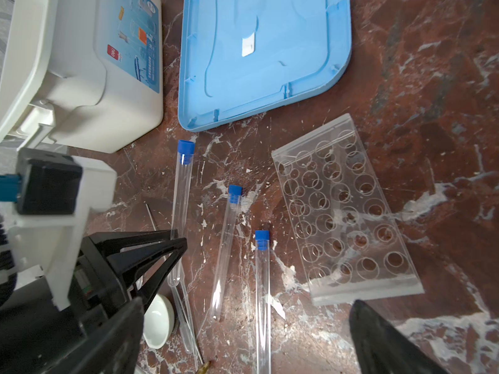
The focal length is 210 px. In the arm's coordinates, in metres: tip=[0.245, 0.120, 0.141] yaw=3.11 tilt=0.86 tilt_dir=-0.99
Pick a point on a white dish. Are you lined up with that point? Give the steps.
White dish: at (158, 318)
Where the gripper would land, going straight down: (317, 268)
Error right in the image ≈ -0.225 m
Error up in the image ≈ -0.080 m
Image right, in the arm's axes = (cos(yaw), sin(yaw)) = (cos(3.11), sin(3.11)) = (-1.000, 0.032)
Image up, in the arm's axes = (-sin(yaw), cos(yaw)) = (-0.032, -1.000)
Move = error right · image right + error up · image up = -0.225 · (-1.000, 0.032) + (-0.080) · (-0.032, -1.000) = (0.228, 0.073) m
New position = tip + move = (0.245, 0.120) + (0.228, 0.073) = (0.473, 0.193) m
Distance to move = √(0.228² + 0.073²) = 0.239 m
Lined up (within 0.02 m)? 0.239 ≥ 0.02, so no
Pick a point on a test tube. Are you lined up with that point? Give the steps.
Test tube: at (233, 204)
Where the gripper would land, going straight down: (317, 268)
Error right in the image ≈ -0.100 m
Error up in the image ≈ 0.066 m
Image right, in the arm's axes = (cos(yaw), sin(yaw)) = (cos(3.11), sin(3.11)) = (-1.000, 0.032)
Image up, in the arm's axes = (-sin(yaw), cos(yaw)) = (-0.032, -1.000)
Move = error right · image right + error up · image up = -0.100 · (-1.000, 0.032) + 0.066 · (-0.032, -1.000) = (0.098, -0.069) m
New position = tip + move = (0.245, 0.120) + (0.098, -0.069) = (0.343, 0.051) m
Distance to move = √(0.098² + (-0.069)²) = 0.120 m
Lined up (within 0.02 m)? 0.120 ≥ 0.02, so no
